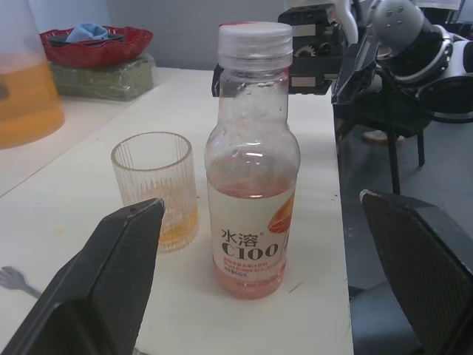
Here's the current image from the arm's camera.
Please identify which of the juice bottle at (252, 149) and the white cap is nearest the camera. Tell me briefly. the white cap
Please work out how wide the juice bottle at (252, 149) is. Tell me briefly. Roughly 5.9 cm.
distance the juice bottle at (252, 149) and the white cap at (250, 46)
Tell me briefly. Just about 5.7 cm.
